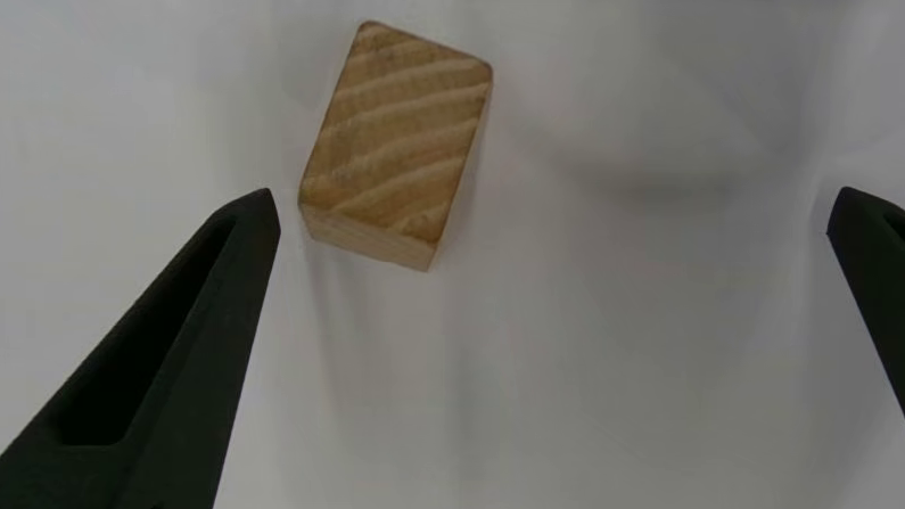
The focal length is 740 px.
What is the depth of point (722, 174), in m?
0.142
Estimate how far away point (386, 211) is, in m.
0.129
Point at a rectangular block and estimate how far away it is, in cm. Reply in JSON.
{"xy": [395, 144], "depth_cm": 13.0}
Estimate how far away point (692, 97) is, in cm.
13.4
